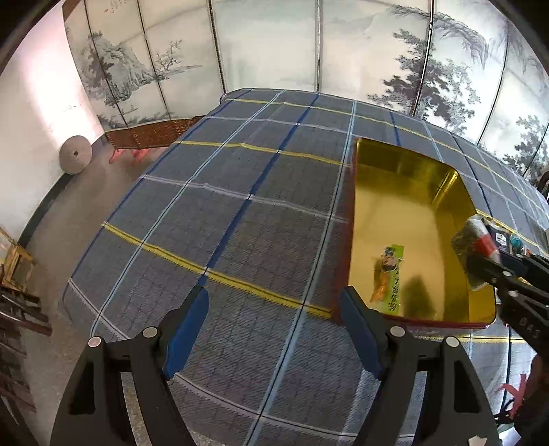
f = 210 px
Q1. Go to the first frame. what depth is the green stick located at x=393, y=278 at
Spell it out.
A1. One hundred sixty-nine millimetres.

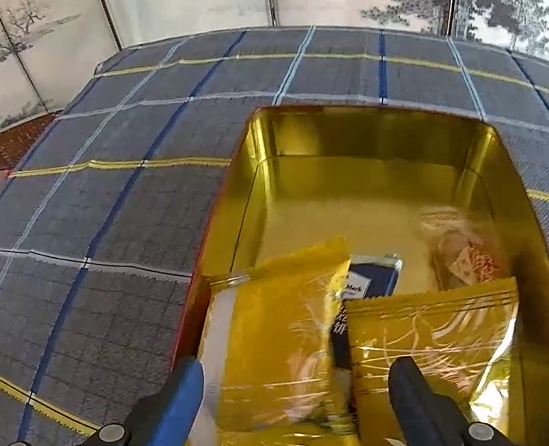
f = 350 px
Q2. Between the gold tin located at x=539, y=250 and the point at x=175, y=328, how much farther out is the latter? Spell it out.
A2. Forty-nine millimetres.

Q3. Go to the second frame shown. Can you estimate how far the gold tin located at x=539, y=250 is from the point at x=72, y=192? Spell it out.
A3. Three hundred sixty-two millimetres.

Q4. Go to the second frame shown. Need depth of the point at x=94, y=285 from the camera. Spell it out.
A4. Two hundred twenty-one millimetres.

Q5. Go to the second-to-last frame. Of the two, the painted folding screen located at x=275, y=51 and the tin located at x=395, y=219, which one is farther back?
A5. The painted folding screen.

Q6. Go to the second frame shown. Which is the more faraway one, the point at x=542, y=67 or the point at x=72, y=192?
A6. The point at x=542, y=67.

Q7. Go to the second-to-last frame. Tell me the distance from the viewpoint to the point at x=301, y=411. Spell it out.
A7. One hundred twenty-five millimetres.

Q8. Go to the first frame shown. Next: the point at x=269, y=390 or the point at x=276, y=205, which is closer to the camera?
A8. The point at x=269, y=390.

